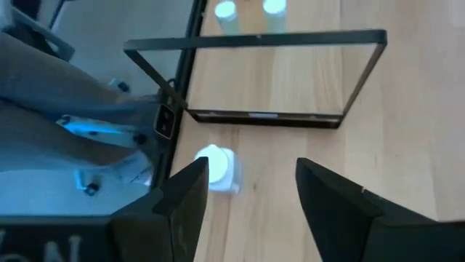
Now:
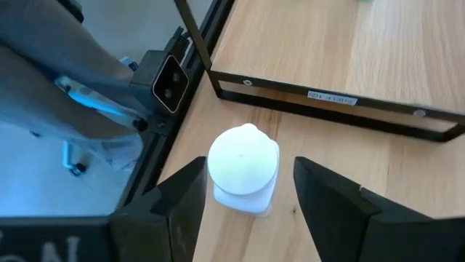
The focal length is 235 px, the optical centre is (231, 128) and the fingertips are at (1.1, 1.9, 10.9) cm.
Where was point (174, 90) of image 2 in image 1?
[167, 124]
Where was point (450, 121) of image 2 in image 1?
[334, 118]
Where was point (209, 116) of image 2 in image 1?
[193, 134]
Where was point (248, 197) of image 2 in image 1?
[219, 182]
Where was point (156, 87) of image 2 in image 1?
[156, 127]
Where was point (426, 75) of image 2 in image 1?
[315, 92]
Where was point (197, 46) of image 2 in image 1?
[174, 97]
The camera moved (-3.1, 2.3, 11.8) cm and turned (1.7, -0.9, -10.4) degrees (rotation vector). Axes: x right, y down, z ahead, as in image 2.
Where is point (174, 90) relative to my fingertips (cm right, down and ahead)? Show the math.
In image 1: (167, 124)
Lens distortion: small
Without the rotation = (167, 124) rotated by (-1.7, 0.9, 10.4) degrees = (172, 120)
Shift in y = 120 - 90 = 30 px
Pixels from centre = 120 - 128 = -8 px
Depth = (focal length * move down - pixels from centre * move ahead) / shift = (235 * 2.3 - (-8) * 11.8) / 30 = (540.5 - (-94.4)) / 30 = 634.9 / 30 = 21.2 cm
Right of the camera = (x - centre x) * depth / focal length = (174 - 231) * 21.2 / 235 = -5.1 cm
Down from the camera = (y - centre y) * depth / focal length = (90 - 128) * 21.2 / 235 = -3.4 cm
Offset = (right, down, depth) - fingertips = (-5.1, -3.4, 21.2) - (1.1, 1.9, 10.9) = (-6.2, -5.3, 10.3) cm
Would the fingertips close on that exact spot? no
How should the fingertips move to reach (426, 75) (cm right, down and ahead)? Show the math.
In image 1: (315, 92)
Lens distortion: small
Without the rotation = (315, 92) rotated by (-1.7, 0.9, 10.4) degrees = (323, 115)
Shift in x = 323 - 426 = -103 px
Pixels from centre = 323 - 231 = 92 px
Depth = (focal length * move right - pixels from centre * move ahead) / shift = (235 * (-3.1) - 92 * 11.8) / (-103) = (-728.5 - 1085.6) / (-103) = -1814.1 / (-103) = 17.6 cm
Right of the camera ~ 14.8 cm
Down from the camera ~ -4.1 cm
Offset = (right, down, depth) - fingertips = (14.8, -4.1, 17.6) - (1.1, 1.9, 10.9) = (13.7, -6.0, 6.7) cm
Would the fingertips close on that exact spot? no
